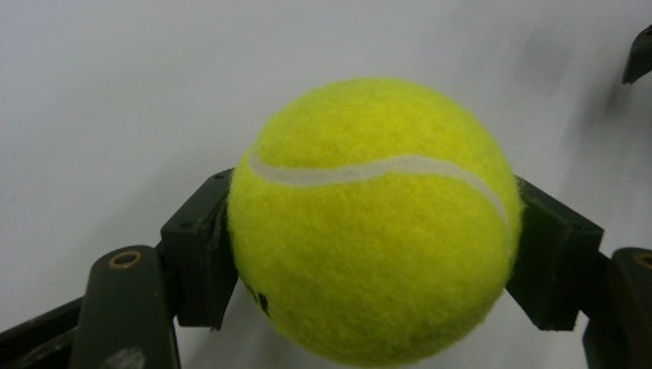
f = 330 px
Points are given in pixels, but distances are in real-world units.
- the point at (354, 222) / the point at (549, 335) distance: 134 millimeters.
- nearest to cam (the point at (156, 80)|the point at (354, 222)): The point at (354, 222).
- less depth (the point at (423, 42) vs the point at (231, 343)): The point at (231, 343).
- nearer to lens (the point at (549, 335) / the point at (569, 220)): The point at (569, 220).
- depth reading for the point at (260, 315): 121 millimeters.
